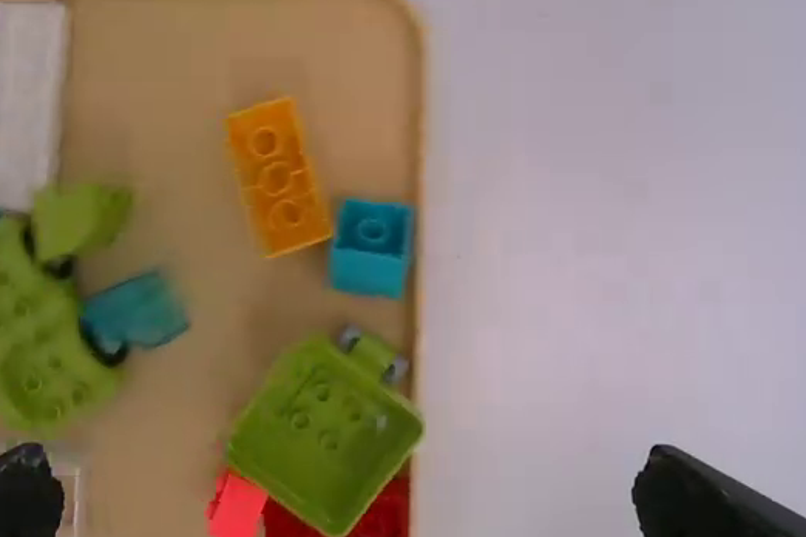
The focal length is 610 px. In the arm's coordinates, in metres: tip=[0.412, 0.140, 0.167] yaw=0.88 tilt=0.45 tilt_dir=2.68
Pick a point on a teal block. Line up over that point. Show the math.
Teal block: at (371, 250)
Spot straight below the gripper: (388, 326)
Error right in the picture ~ -0.007 m
Error up in the picture ~ 0.036 m
Picture right, in the arm's axes = (cos(yaw), sin(yaw)) = (cos(0.88), sin(0.88)) = (0.637, 0.771)
Picture up, in the arm's axes = (-sin(yaw), cos(yaw)) = (-0.771, 0.637)
Move = error right * picture right + error up * picture up = -0.007 * (0.637, 0.771) + 0.036 * (-0.771, 0.637) = (-0.032, 0.018) m
Goal = tip + move = (0.412, 0.140) + (-0.032, 0.018) = (0.380, 0.158) m
Length of the move = sqrt((-0.032)**2 + 0.018**2) = 0.037 m
Lined up to begin with (within 0.02 m)? 0.037 >= 0.02, so no
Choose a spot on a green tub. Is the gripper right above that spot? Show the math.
Green tub: at (326, 437)
Spot straight below the gripper: (388, 326)
Error right in the picture ~ -0.025 m
Error up in the picture ~ -0.044 m
Picture right, in the arm's axes = (cos(yaw), sin(yaw)) = (cos(0.88), sin(0.88)) = (0.637, 0.771)
Picture up, in the arm's axes = (-sin(yaw), cos(yaw)) = (-0.771, 0.637)
Move = error right * picture right + error up * picture up = -0.025 * (0.637, 0.771) + (-0.044) * (-0.771, 0.637) = (0.018, -0.047) m
Goal = tip + move = (0.412, 0.140) + (0.018, -0.047) = (0.430, 0.093) m
Length of the move = sqrt(0.018**2 + (-0.047)**2) = 0.050 m
Lined up (within 0.02 m)? 0.050 >= 0.02, so no
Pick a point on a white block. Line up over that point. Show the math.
White block: at (20, 99)
Spot straight below the gripper: (388, 326)
Error right in the picture ~ -0.167 m
Error up in the picture ~ 0.107 m
Picture right, in the arm's axes = (cos(yaw), sin(yaw)) = (cos(0.88), sin(0.88)) = (0.637, 0.771)
Picture up, in the arm's axes = (-sin(yaw), cos(yaw)) = (-0.771, 0.637)
Move = error right * picture right + error up * picture up = -0.167 * (0.637, 0.771) + 0.107 * (-0.771, 0.637) = (-0.189, -0.061) m
Goal = tip + move = (0.412, 0.140) + (-0.189, -0.061) = (0.223, 0.079) m
Length of the move = sqrt((-0.189)**2 + (-0.061)**2) = 0.199 m
Lined up to begin with (within 0.02 m)? 0.199 >= 0.02, so no
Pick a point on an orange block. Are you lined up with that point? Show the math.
Orange block: at (280, 178)
Spot straight below the gripper: (388, 326)
Error right in the picture ~ -0.046 m
Error up in the picture ~ 0.068 m
Picture right, in the arm's axes = (cos(yaw), sin(yaw)) = (cos(0.88), sin(0.88)) = (0.637, 0.771)
Picture up, in the arm's axes = (-sin(yaw), cos(yaw)) = (-0.771, 0.637)
Move = error right * picture right + error up * picture up = -0.046 * (0.637, 0.771) + 0.068 * (-0.771, 0.637) = (-0.082, 0.008) m
Goal = tip + move = (0.412, 0.140) + (-0.082, 0.008) = (0.330, 0.148) m
Length of the move = sqrt((-0.082)**2 + 0.008**2) = 0.082 m
Lined up (within 0.02 m)? 0.082 >= 0.02, so no
